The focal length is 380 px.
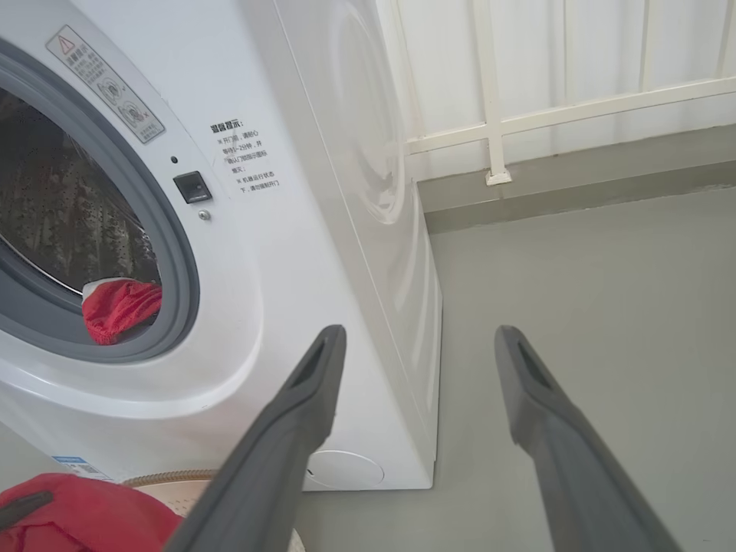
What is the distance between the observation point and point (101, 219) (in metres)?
0.636

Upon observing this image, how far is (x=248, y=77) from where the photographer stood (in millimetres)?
216

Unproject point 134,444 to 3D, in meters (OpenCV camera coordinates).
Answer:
(-0.295, 0.214, 0.504)

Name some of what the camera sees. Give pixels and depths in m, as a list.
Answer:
- steel drum (57, 207): 0.589 m

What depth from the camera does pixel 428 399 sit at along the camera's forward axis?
511 millimetres

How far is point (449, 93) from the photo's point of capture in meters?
0.946

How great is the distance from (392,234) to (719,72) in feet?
3.190

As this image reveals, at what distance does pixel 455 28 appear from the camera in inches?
33.95

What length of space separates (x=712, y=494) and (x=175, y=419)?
2.006 ft

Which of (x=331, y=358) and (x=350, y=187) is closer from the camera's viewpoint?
(x=331, y=358)

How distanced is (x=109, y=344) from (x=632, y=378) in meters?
0.682

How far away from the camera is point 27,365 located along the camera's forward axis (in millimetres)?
463

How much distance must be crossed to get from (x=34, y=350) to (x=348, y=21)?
1.609 ft

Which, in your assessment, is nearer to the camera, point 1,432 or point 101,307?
point 101,307

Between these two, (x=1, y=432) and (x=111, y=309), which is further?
(x=1, y=432)

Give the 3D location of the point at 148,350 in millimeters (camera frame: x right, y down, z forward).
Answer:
(-227, 78, 415)

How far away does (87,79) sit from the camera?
0.830 ft

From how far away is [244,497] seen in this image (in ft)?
0.189
